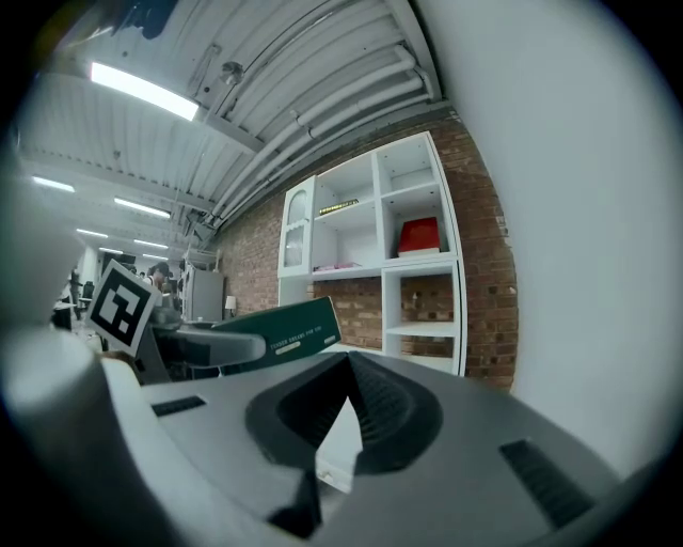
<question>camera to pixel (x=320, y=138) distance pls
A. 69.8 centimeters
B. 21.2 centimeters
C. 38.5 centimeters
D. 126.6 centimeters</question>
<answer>D</answer>
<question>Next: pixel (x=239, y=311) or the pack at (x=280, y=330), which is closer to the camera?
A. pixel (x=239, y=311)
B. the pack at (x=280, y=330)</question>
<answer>B</answer>
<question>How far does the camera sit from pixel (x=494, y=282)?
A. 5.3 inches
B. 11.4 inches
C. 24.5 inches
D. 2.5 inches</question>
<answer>C</answer>
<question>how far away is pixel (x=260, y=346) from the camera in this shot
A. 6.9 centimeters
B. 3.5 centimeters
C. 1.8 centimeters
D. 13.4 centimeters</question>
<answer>D</answer>
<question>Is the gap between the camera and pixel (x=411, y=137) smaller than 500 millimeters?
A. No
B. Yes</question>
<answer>A</answer>
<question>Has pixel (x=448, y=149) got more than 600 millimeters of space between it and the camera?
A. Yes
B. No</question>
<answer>A</answer>
